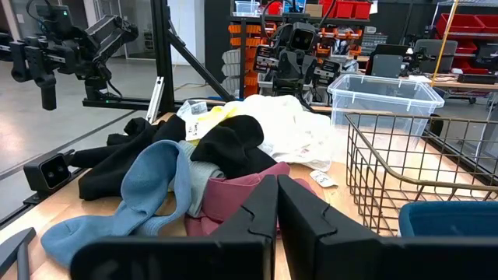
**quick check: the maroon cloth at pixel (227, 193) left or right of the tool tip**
Left

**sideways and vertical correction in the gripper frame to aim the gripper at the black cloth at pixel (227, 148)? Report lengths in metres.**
Left: 0.044 m, then down: 0.087 m

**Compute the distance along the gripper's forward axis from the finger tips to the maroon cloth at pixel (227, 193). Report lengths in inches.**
6.8 in

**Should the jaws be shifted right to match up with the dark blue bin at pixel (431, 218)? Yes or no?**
Yes

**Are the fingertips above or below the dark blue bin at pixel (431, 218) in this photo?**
Above

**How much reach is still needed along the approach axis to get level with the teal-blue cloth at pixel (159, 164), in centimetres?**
18.0 cm

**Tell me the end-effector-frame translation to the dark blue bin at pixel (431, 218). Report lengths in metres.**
Right: 0.118 m, then down: 0.057 m, then forward: 0.050 m

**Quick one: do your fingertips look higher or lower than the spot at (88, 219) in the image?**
Higher

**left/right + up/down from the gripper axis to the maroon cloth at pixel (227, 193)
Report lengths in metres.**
Left: 0.038 m, then down: 0.113 m

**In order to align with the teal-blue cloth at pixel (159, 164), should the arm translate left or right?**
Left

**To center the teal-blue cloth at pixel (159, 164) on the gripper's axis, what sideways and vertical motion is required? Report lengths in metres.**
Left: 0.120 m, then down: 0.078 m

